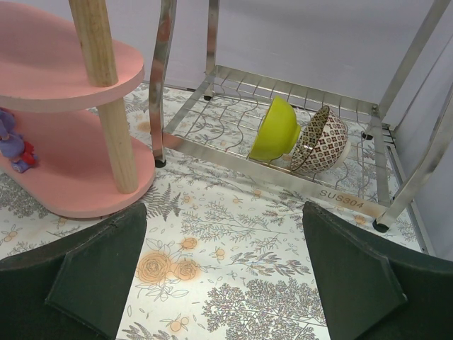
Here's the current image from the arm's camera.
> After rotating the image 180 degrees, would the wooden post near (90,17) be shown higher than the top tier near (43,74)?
No
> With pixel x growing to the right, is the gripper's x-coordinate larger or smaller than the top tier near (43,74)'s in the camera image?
Larger
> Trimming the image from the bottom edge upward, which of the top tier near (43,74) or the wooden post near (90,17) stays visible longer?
The wooden post
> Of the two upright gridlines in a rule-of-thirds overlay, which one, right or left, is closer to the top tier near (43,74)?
Left
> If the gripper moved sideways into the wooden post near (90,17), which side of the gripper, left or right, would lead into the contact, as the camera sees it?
Left
